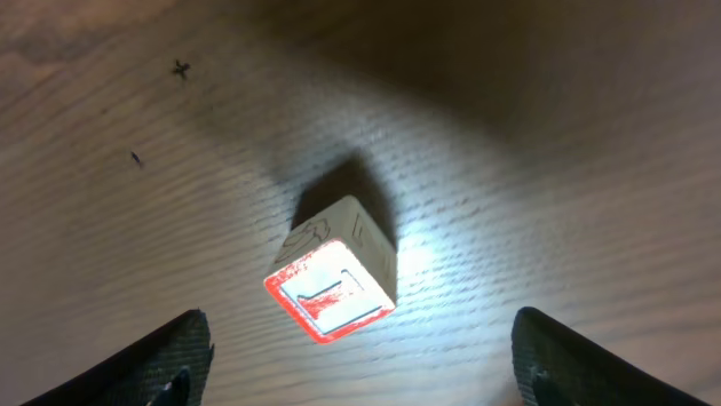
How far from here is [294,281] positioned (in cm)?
10.8

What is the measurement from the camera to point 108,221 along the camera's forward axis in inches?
5.66

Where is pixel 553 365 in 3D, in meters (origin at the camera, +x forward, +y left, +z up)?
(0.077, -0.040, -0.034)

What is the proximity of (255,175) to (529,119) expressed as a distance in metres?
0.091

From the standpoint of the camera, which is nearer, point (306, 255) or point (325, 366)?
point (306, 255)

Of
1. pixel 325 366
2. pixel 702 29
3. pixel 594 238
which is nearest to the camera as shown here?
pixel 702 29

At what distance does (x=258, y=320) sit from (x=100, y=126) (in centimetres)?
9.5

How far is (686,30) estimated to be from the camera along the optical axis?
0.099 meters

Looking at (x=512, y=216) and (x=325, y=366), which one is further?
(x=325, y=366)

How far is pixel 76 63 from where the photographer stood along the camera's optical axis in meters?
0.119

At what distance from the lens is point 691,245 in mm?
124

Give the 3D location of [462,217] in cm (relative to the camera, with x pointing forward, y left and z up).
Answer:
(12.8, -3.5, -0.5)

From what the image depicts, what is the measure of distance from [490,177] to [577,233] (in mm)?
37

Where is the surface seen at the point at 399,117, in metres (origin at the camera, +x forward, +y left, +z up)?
(0.116, -0.012, 0.027)

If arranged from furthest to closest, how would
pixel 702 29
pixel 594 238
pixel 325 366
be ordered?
pixel 325 366 → pixel 594 238 → pixel 702 29

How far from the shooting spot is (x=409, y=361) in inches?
6.23

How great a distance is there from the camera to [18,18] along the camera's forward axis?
0.115 metres

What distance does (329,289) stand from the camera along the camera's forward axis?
10.8cm

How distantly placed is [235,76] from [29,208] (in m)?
0.107

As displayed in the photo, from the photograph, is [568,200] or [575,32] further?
[568,200]

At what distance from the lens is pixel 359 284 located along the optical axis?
4.18 inches

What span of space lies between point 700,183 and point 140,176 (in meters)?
0.187

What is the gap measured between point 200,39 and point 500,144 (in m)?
0.098
